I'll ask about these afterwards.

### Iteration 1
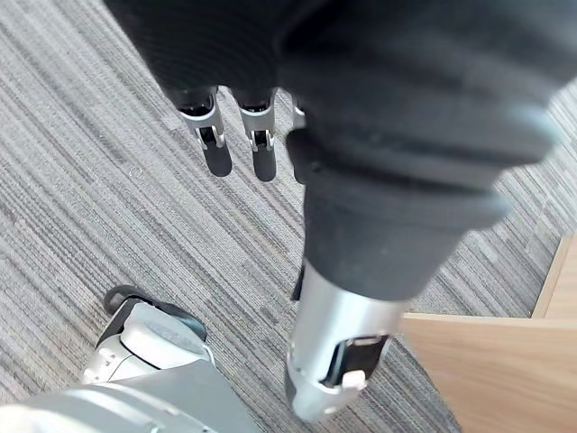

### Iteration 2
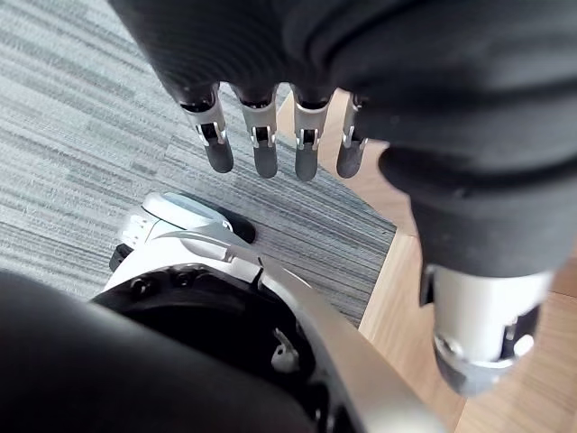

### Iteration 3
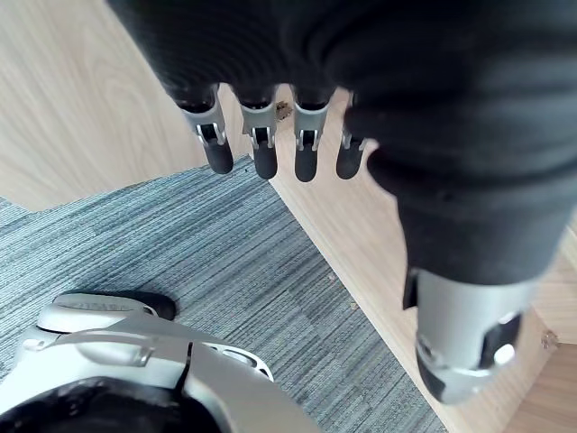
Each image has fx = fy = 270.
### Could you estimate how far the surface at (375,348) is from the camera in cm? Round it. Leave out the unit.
62

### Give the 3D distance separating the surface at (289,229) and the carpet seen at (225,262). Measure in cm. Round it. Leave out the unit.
16

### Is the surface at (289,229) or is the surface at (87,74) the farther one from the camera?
surface at (289,229)

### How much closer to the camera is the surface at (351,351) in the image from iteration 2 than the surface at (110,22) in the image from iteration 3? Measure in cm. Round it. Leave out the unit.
17

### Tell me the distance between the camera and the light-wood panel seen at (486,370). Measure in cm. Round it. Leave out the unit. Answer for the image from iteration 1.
46

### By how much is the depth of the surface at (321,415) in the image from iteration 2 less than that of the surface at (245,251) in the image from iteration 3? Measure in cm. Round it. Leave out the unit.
53

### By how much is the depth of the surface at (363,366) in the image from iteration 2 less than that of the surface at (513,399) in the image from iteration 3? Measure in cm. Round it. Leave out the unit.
53

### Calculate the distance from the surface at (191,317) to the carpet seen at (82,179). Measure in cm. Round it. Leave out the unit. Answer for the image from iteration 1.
33

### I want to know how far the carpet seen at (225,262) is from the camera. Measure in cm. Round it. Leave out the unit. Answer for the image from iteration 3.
58

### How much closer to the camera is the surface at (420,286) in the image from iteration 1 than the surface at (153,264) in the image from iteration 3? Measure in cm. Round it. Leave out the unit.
46

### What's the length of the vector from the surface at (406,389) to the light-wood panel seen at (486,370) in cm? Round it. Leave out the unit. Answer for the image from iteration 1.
24

